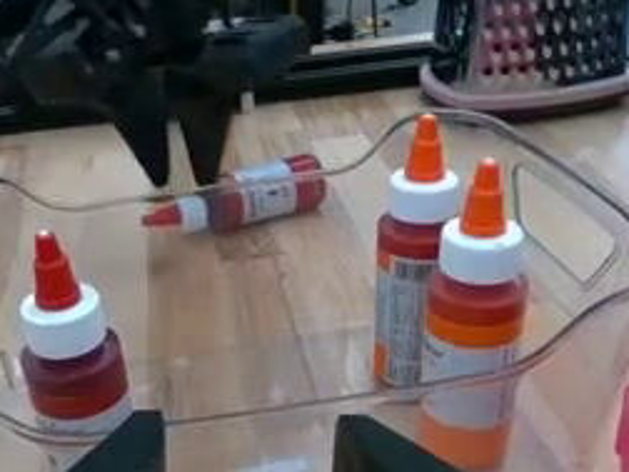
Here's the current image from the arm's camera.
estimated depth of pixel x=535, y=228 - 52 centimeters
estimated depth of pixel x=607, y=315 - 27 centimeters
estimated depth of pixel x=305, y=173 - 54 centimeters
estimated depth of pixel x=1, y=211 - 57 centimeters
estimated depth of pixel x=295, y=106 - 76 centimeters
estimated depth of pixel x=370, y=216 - 54 centimeters
